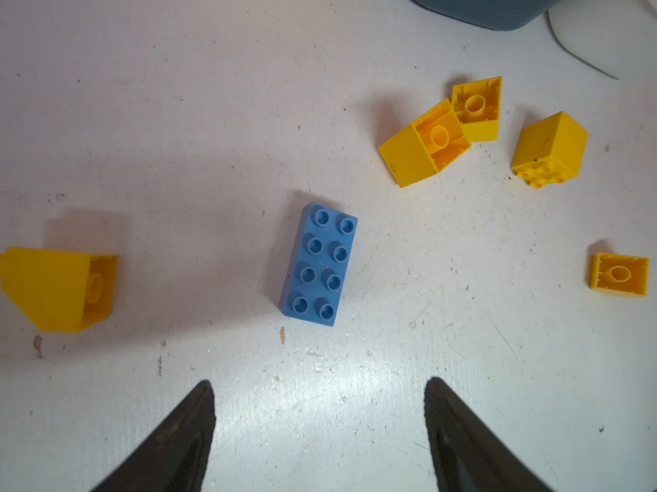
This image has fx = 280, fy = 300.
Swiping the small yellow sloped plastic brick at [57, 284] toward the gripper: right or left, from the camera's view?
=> right
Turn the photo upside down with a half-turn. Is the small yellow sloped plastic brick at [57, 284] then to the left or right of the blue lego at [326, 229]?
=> right
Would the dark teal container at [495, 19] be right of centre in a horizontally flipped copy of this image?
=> no
